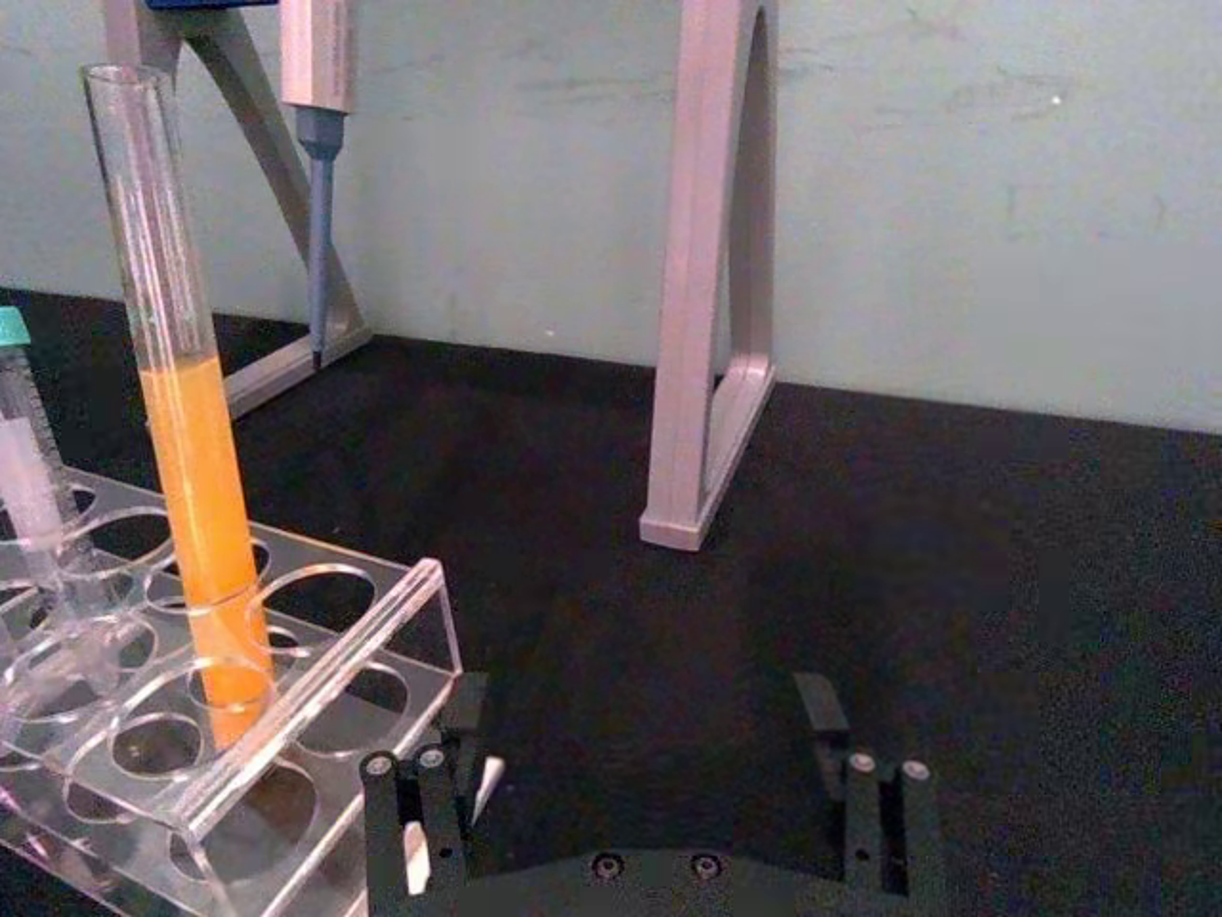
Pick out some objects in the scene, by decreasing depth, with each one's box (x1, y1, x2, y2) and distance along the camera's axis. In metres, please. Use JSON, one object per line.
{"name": "pipette", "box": [281, 0, 355, 371], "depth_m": 0.281}
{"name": "glass test tube", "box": [82, 65, 271, 747], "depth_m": 0.162}

